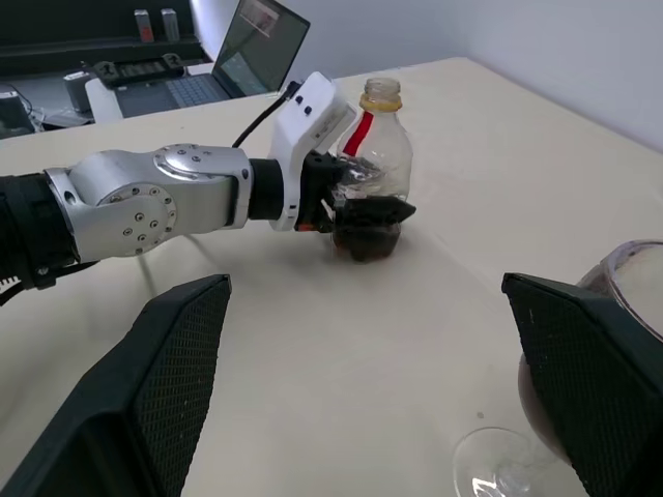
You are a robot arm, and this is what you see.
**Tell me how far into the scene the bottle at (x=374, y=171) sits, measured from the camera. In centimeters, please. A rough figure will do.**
Somewhere near 33 centimeters.

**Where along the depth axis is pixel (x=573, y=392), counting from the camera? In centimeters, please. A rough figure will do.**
8 centimeters.

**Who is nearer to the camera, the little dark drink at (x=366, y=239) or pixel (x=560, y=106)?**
The little dark drink at (x=366, y=239) is nearer the lens.

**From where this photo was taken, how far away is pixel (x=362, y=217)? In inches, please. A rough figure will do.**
Looks like 14 inches.

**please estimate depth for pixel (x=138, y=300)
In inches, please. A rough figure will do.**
Estimated at 13 inches.

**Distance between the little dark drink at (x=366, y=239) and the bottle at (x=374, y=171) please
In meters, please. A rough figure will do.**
I'd say 0.06 meters.

